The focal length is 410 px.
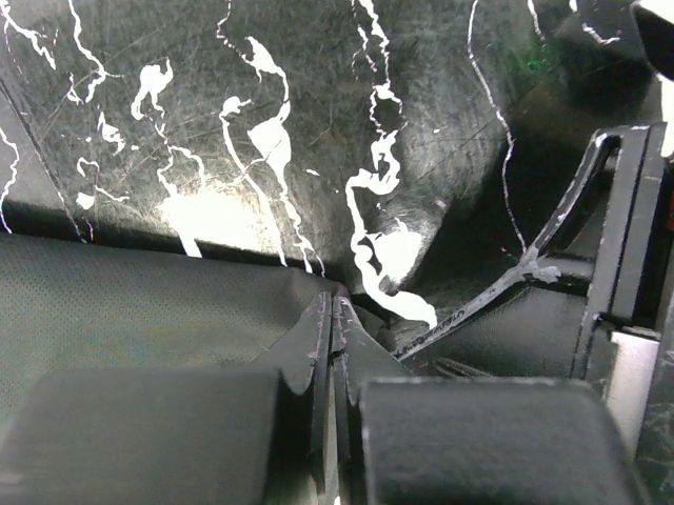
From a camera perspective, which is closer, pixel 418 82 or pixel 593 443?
pixel 593 443

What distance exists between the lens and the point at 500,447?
3.1cm

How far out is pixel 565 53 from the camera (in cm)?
14.4

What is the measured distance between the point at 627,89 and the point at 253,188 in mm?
143

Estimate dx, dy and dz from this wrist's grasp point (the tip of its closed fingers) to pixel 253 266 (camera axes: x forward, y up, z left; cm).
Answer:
(2.2, 1.5, 3.4)

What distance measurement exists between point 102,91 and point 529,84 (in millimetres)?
157

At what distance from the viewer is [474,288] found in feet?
0.567

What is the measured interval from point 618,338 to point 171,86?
159 mm

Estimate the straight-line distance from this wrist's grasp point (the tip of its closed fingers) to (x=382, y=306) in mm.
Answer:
34

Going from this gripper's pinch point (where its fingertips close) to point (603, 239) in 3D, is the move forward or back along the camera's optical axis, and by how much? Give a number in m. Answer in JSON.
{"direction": "back", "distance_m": 0.052}

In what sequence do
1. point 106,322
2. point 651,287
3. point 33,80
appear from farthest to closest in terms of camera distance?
point 106,322, point 33,80, point 651,287

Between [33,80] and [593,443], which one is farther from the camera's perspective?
[33,80]

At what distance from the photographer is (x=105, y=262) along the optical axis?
16.8 centimetres

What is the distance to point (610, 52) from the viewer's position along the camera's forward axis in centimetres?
14.4

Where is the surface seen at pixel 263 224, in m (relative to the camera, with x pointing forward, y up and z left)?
(0.166, 0.013, 0.030)

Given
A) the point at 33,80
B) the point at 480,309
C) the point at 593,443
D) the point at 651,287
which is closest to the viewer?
the point at 593,443

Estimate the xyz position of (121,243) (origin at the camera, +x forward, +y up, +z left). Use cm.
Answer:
(17.0, 0.5, 9.0)

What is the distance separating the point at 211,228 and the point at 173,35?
0.235 ft

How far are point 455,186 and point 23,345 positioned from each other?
19.1cm

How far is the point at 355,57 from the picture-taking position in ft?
0.479

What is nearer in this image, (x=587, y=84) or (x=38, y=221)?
(x=587, y=84)

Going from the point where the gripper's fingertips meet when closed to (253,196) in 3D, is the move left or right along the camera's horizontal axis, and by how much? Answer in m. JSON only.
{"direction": "left", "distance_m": 0.032}

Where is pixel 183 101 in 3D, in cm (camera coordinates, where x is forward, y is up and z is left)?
(15.2, 5.8, 5.8)

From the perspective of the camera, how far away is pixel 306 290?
174 millimetres

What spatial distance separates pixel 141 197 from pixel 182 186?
1.8cm

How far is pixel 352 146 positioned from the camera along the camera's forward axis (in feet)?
0.511

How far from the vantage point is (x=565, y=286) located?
0.112 metres
